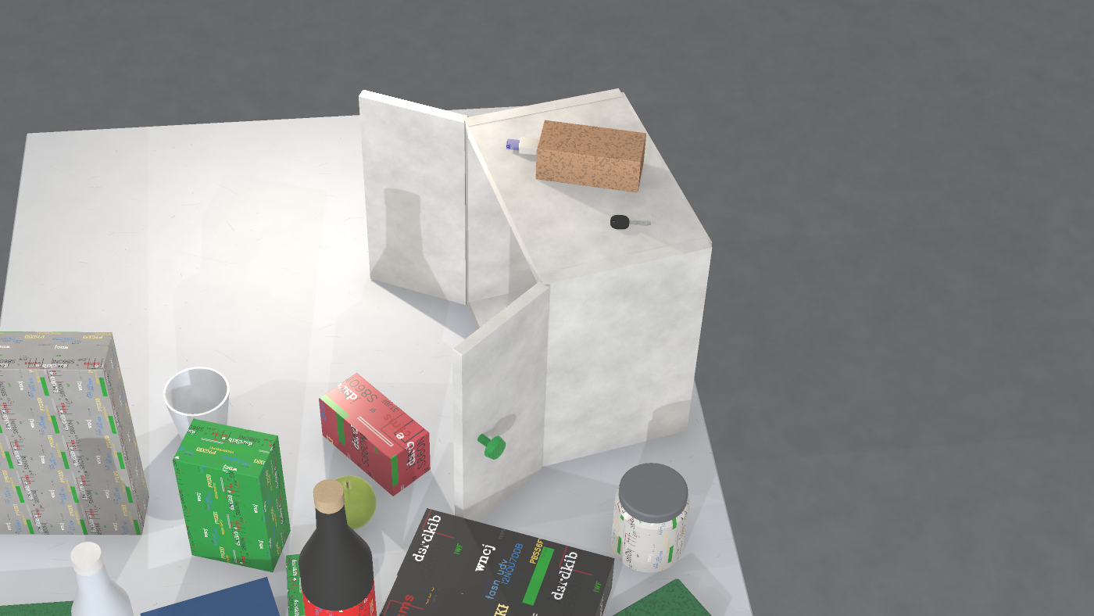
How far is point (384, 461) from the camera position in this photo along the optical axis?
1995 millimetres

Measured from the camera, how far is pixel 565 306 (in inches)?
73.79

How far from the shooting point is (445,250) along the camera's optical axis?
219.6 cm

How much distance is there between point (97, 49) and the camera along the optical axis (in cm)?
401.4

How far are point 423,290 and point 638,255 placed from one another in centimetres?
47.5

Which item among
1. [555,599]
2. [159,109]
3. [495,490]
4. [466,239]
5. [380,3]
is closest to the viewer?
[555,599]

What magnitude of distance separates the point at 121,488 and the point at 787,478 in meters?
1.564

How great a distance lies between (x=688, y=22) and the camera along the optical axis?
4.162 m

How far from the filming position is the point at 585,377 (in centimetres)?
197.5

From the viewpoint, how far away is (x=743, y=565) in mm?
3015

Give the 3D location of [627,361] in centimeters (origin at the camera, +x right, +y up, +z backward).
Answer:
(9.5, -6.3, -197.9)

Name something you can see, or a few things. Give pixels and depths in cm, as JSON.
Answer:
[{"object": "key", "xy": [625, 222], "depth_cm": 190.9}, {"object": "cup", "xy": [197, 397], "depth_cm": 208.3}]

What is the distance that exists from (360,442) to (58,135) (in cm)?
79.7

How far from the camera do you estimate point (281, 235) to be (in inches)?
92.26

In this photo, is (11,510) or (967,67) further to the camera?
(967,67)

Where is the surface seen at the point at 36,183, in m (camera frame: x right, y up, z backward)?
(-0.733, 0.179, -2.404)

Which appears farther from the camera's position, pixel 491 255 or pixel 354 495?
pixel 491 255

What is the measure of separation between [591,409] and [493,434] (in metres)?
0.158
